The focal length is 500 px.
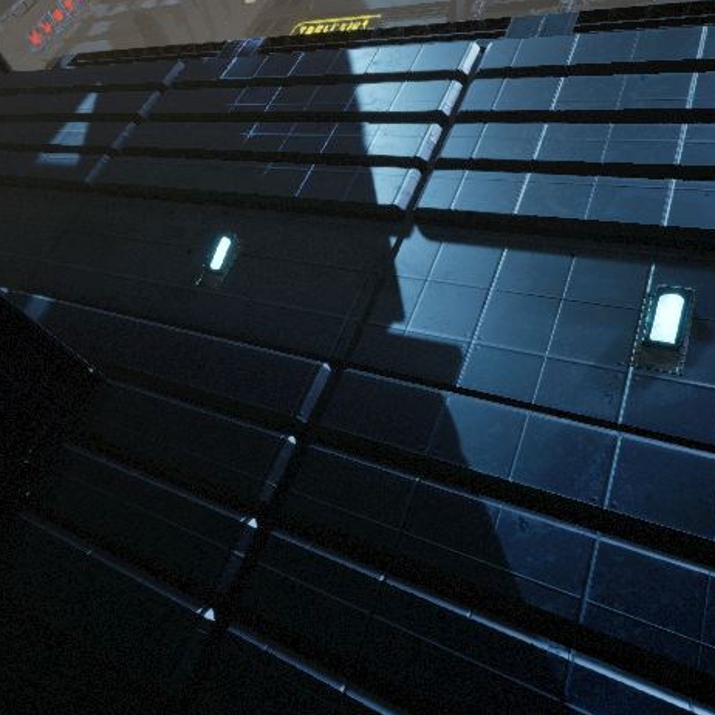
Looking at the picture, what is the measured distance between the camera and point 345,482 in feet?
15.6

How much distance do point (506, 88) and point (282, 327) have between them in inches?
182

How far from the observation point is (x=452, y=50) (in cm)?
827

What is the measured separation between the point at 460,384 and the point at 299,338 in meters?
2.04

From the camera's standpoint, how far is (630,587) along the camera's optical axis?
3858 mm

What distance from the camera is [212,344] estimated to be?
6083mm

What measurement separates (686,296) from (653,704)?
12.0ft

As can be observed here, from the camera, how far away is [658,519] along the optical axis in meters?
4.09

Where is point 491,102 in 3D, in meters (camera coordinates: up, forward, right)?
(3.47, 7.37, 1.79)

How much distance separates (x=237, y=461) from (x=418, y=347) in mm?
2373

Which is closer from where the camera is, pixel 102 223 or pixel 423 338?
pixel 423 338

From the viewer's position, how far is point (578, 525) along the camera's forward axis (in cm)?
424

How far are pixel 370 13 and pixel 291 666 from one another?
3426cm

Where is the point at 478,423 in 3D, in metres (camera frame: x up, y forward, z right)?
(-0.65, 4.82, 1.14)

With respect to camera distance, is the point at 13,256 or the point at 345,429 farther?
the point at 13,256

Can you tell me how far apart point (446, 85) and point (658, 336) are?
4.93m

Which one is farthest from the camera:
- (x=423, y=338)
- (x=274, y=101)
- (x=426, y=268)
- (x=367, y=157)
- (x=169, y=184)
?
(x=274, y=101)

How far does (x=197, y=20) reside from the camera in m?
44.7

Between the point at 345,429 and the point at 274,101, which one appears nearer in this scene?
the point at 345,429

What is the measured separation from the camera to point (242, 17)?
4980cm

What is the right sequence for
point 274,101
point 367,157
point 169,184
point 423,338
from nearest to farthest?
point 423,338, point 367,157, point 169,184, point 274,101

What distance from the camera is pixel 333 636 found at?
4.02 meters

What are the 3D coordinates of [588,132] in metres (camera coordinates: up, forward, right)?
(2.72, 6.63, 2.79)
